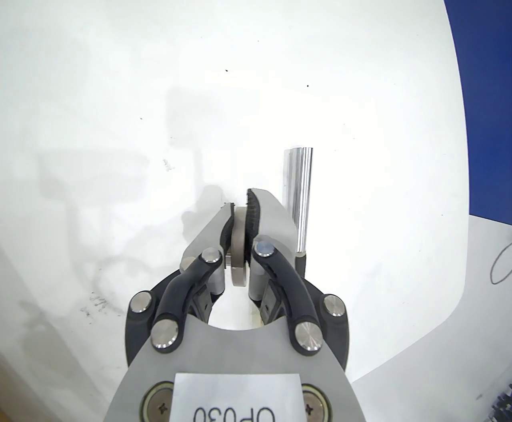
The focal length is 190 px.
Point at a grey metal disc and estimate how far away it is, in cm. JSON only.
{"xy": [240, 247], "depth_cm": 10.0}
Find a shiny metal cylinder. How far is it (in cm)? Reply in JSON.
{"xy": [297, 195], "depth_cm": 15.9}
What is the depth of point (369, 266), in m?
0.20
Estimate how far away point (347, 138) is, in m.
0.16
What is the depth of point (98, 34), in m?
0.11
